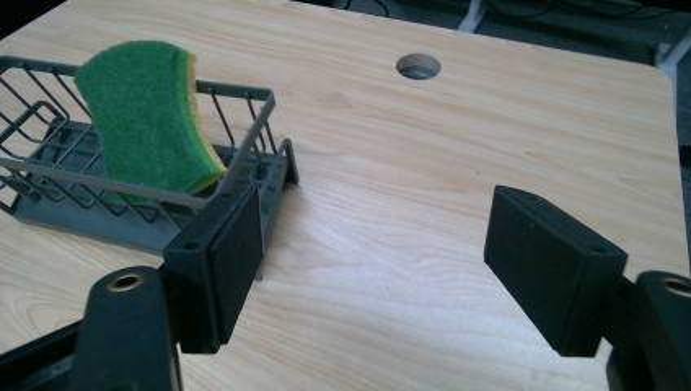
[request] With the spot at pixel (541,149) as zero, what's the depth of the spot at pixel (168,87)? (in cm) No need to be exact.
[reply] -10
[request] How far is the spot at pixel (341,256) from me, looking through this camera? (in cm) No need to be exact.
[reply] 27
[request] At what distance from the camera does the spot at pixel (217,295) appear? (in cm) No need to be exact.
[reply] 7
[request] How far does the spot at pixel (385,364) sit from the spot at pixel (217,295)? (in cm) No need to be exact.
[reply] 19
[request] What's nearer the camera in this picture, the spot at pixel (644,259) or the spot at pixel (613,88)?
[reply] spot at pixel (644,259)
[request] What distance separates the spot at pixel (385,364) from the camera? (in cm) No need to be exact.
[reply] 23
